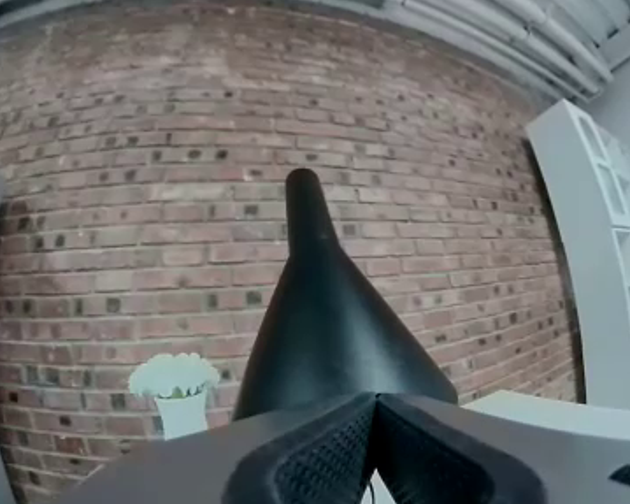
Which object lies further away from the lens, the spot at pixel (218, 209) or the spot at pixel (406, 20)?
the spot at pixel (406, 20)
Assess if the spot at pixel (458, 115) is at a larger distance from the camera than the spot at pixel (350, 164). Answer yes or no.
yes
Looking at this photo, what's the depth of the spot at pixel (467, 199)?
89.6 centimeters
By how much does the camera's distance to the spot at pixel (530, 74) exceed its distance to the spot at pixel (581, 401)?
56.4 centimeters
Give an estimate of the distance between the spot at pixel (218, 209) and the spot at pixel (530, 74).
221.7 centimeters
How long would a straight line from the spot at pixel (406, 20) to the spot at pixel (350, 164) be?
108.7 centimeters
